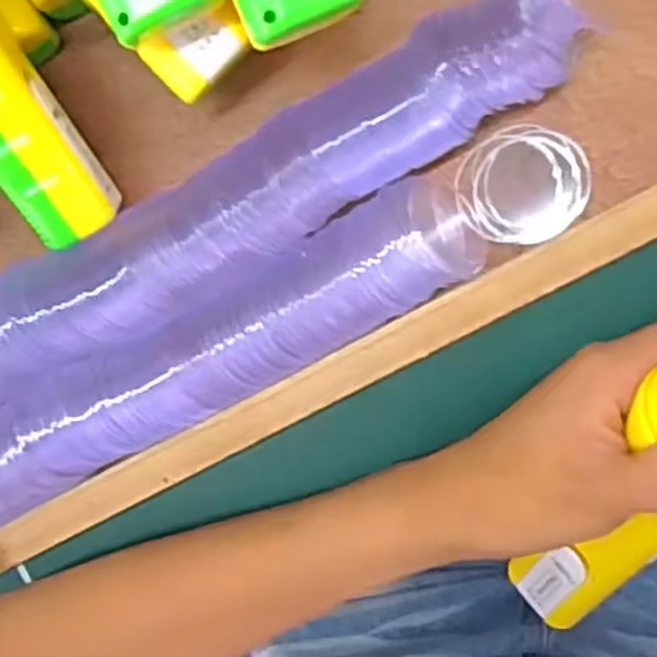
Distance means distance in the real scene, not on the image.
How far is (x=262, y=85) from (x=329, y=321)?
0.114 meters

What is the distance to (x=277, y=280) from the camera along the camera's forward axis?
327mm

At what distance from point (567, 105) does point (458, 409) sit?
139 millimetres

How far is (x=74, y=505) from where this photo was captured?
35.4cm

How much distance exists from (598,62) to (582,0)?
0.026 metres

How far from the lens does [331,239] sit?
0.327 metres

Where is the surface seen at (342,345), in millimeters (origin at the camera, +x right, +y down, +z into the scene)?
(7, 8, 335)

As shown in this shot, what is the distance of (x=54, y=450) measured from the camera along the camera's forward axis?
0.350m

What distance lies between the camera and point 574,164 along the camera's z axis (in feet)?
1.111

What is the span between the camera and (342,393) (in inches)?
13.39

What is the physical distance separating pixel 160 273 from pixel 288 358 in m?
0.062

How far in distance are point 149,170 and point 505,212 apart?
6.22 inches

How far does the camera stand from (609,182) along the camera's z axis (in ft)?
1.111

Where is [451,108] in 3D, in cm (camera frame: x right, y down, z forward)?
(4.9, -8.4, 31.6)

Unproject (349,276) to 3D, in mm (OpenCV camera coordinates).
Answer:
(9, -19, 319)

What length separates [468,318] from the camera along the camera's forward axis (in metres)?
0.333

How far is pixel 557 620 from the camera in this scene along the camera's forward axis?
1.180ft

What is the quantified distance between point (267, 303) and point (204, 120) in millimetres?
95
